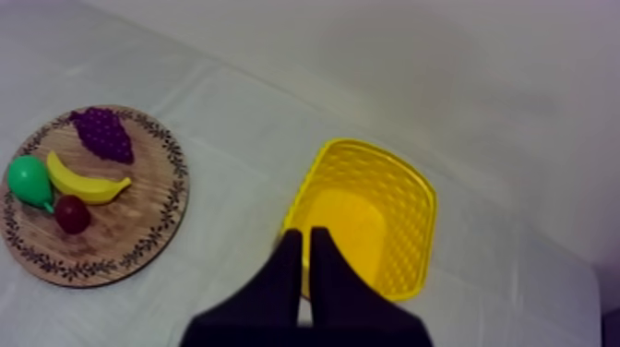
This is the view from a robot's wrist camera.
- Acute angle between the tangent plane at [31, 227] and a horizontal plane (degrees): 10
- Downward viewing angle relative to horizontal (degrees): 51
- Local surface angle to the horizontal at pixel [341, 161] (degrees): 84
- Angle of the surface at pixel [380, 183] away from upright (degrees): 7
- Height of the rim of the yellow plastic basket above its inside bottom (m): 0.102
